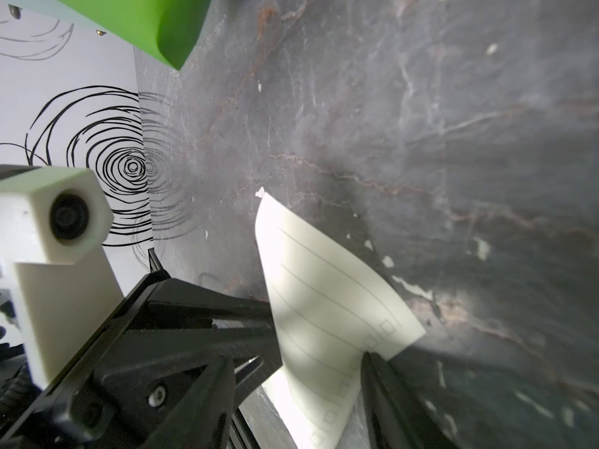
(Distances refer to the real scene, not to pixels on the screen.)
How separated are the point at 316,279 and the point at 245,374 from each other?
0.183 feet

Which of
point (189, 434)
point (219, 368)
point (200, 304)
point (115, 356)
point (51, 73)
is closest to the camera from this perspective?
point (189, 434)

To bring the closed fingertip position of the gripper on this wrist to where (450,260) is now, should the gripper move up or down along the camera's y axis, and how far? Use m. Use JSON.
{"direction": "up", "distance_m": 0.041}

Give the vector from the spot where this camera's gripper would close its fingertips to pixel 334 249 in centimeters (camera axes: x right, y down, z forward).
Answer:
(1.5, -4.1, 1.0)

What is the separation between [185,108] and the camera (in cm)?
24.9

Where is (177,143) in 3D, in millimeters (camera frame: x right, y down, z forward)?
(-143, -88, 291)

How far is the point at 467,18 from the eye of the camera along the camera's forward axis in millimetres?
61

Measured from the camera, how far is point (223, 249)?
0.689 feet

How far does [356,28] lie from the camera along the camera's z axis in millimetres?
85

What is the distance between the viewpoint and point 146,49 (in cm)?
13.1

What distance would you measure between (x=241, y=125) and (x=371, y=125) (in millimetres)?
100

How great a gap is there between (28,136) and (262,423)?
60.8cm

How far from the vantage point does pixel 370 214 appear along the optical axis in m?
0.090

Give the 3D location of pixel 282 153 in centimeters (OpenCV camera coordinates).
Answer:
(-0.9, -3.4, 12.7)

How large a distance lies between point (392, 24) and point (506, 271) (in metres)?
0.071

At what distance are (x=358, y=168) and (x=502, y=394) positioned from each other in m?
0.072

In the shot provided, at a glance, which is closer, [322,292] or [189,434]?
[189,434]

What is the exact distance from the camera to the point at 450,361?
74 millimetres

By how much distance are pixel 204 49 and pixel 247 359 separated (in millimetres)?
205

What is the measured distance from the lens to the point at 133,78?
1.694 ft

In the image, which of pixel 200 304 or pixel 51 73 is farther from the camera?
pixel 51 73

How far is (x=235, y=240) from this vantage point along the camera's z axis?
0.188 meters

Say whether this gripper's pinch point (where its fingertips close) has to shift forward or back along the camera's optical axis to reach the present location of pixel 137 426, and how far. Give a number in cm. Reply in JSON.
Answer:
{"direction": "forward", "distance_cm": 1.7}

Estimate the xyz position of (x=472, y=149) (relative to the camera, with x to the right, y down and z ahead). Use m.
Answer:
(0.043, -0.017, 0.063)

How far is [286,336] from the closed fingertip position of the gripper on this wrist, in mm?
28

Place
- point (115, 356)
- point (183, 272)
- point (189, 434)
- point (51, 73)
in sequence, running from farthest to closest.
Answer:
point (51, 73)
point (183, 272)
point (115, 356)
point (189, 434)

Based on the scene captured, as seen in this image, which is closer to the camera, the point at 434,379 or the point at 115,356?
the point at 434,379
